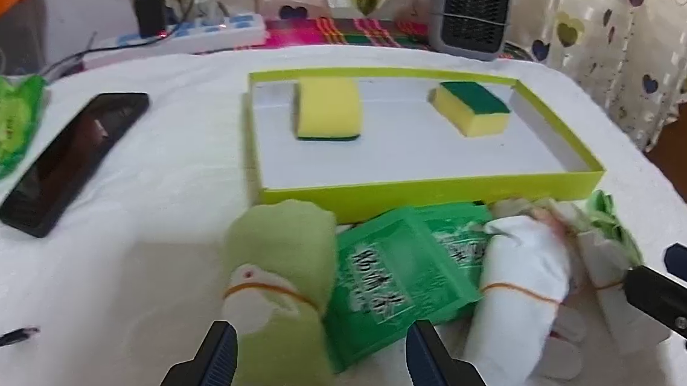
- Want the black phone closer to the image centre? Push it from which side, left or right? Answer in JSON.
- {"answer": "left"}
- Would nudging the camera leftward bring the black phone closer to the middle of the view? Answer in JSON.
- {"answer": "yes"}
